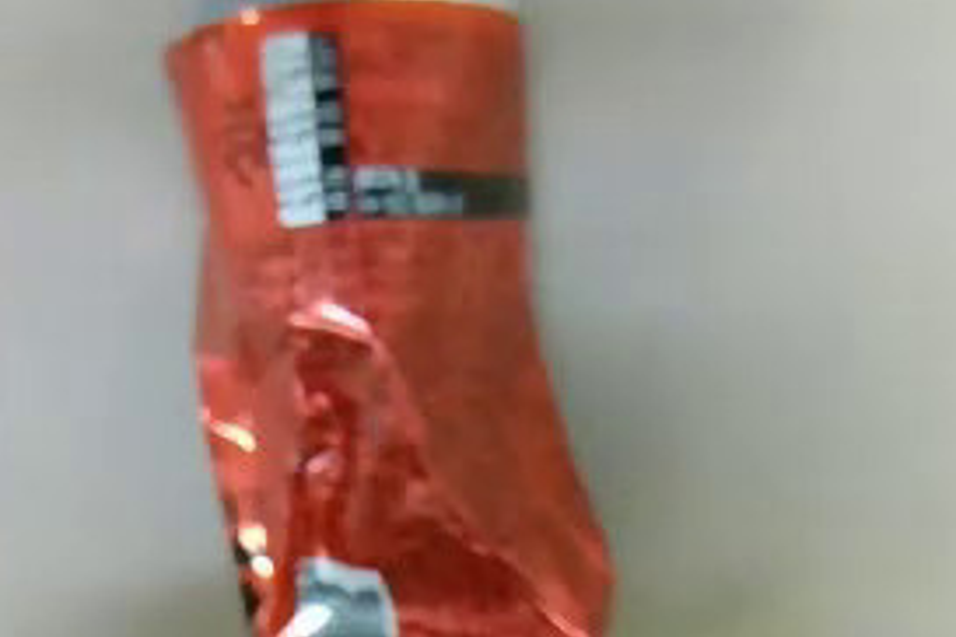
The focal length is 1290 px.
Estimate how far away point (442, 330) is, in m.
0.157
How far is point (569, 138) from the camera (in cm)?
19.7
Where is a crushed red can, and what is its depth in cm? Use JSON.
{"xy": [414, 540], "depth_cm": 16.4}
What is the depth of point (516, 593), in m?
0.165
